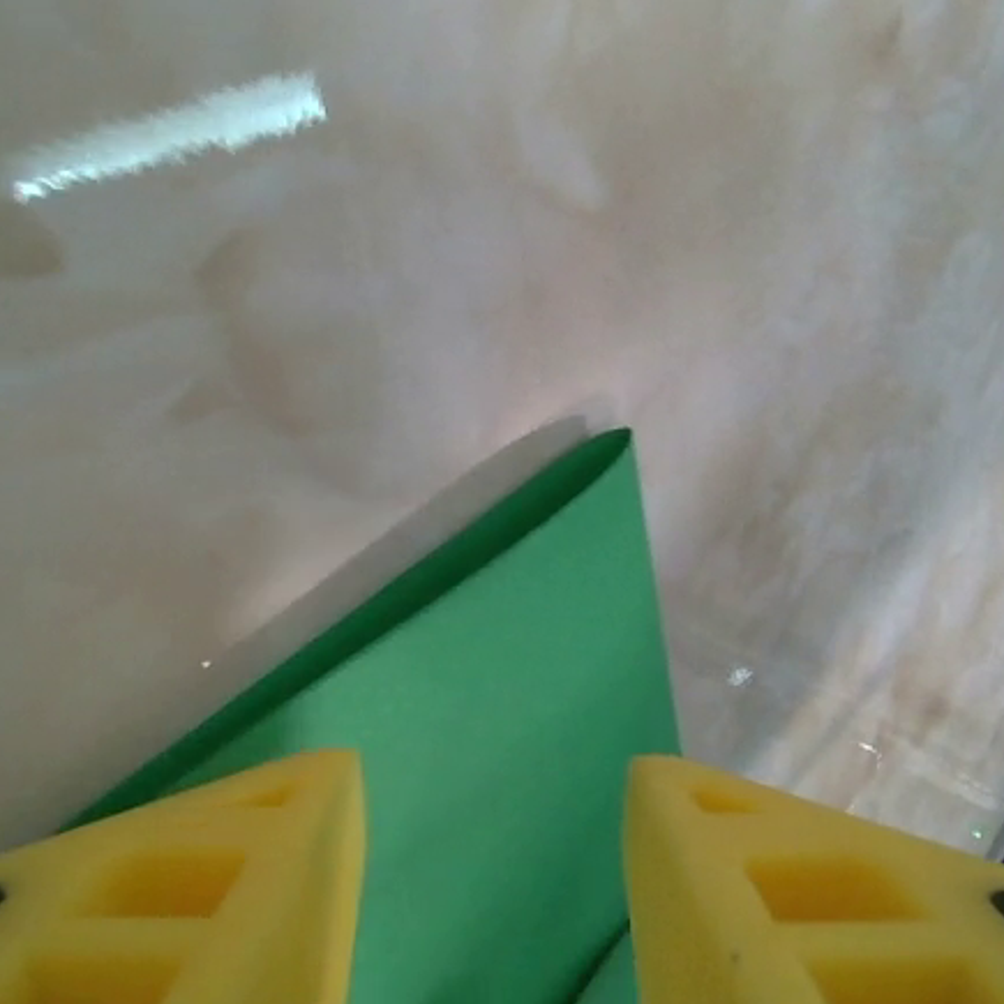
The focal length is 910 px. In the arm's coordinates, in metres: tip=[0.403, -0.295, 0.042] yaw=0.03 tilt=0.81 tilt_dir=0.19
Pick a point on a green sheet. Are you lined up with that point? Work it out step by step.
Green sheet: at (495, 686)
Where the gripper would land if it went straight down: (360, 706)
Offset right in the image ≈ 0.022 m
Offset up in the image ≈ -0.007 m, ignoring height (the point only appears above the landing spot because of the viewpoint)
Image right, in the arm's axes = (cos(yaw), sin(yaw)) = (cos(0.03), sin(0.03)) = (1.000, 0.030)
Image up, in the arm's axes = (-sin(yaw), cos(yaw)) = (-0.030, 1.000)
Move = offset right × image right + offset up × image up = 0.022 × (1.000, 0.030) + (-0.007) × (-0.030, 1.000) = (0.022, -0.006) m
New position = tip + move = (0.403, -0.295) + (0.022, -0.006) = (0.425, -0.301) m
Length of the move = √(0.022² + (-0.006)²) = 0.023 m
Lined up (within 0.02 m)? 0.023 ≥ 0.02, so no
